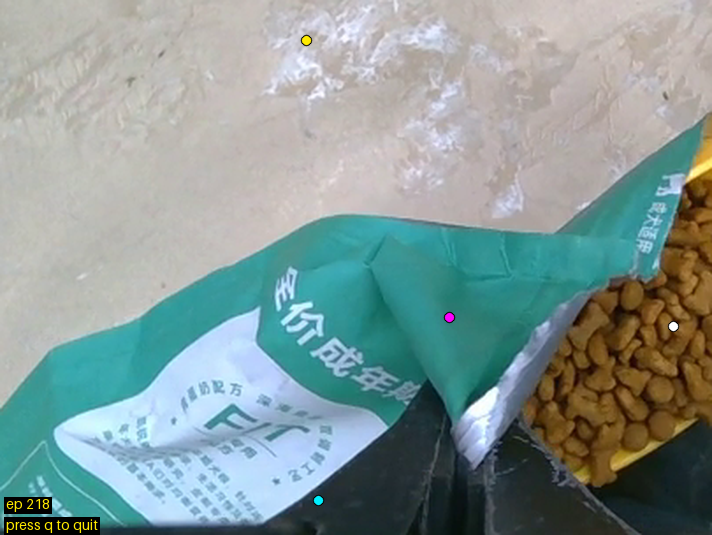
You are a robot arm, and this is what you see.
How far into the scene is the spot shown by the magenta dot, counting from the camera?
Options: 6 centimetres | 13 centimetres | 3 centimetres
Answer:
13 centimetres
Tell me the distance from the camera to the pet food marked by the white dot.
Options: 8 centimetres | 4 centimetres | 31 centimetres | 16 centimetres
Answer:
16 centimetres
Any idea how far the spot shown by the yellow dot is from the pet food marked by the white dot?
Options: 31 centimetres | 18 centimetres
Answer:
31 centimetres
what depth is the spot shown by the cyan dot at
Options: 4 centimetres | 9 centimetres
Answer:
9 centimetres
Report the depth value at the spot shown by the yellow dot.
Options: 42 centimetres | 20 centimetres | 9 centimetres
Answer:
42 centimetres
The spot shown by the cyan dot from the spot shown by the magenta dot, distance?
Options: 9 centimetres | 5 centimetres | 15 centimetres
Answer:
5 centimetres
